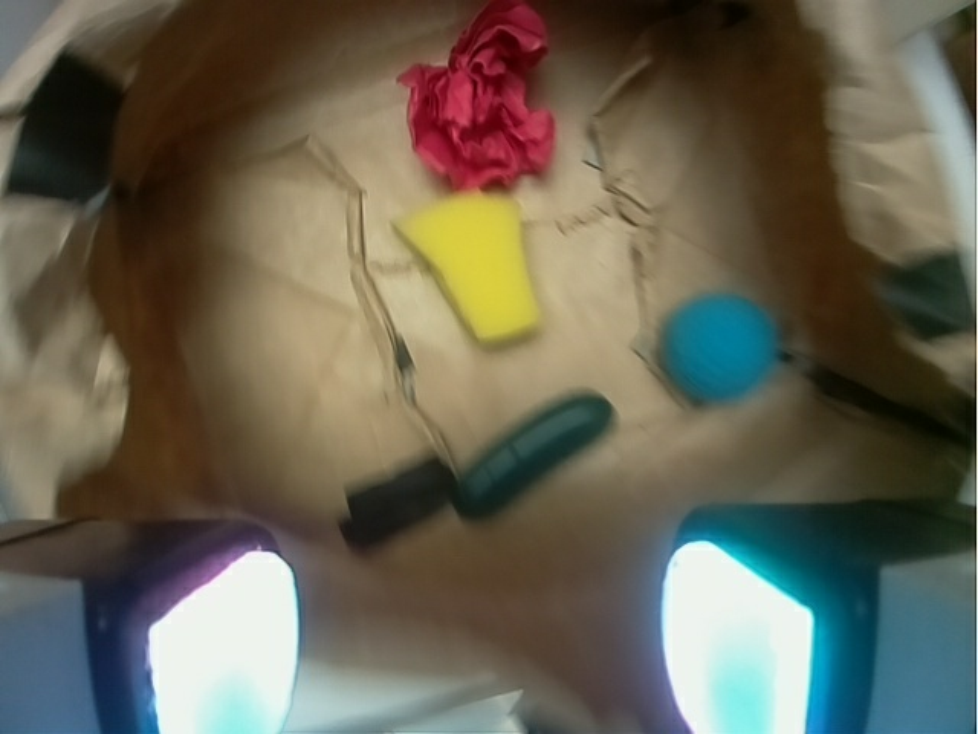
**Question:** Sliding the teal-blue ball straight sideways in the image until it meets the yellow sponge, which direction would it travel: right or left?
**Answer:** Left

**Question:** Which direction, left or right as seen in the image, should the yellow sponge be nudged to get it farther from the teal-blue ball?
**Answer:** Left

**Question:** Is the bag located at (231, 350) neither left of the centre nor in the exact middle of the photo?
**Answer:** No

**Question:** A scanner reads this picture one horizontal line at a time, beginning with the top line. Which of the plastic pickle or the yellow sponge does it reach first?
**Answer:** The yellow sponge

**Question:** If this image were a map with north pointing down, which of the yellow sponge or the plastic pickle would lie further north?
**Answer:** The plastic pickle

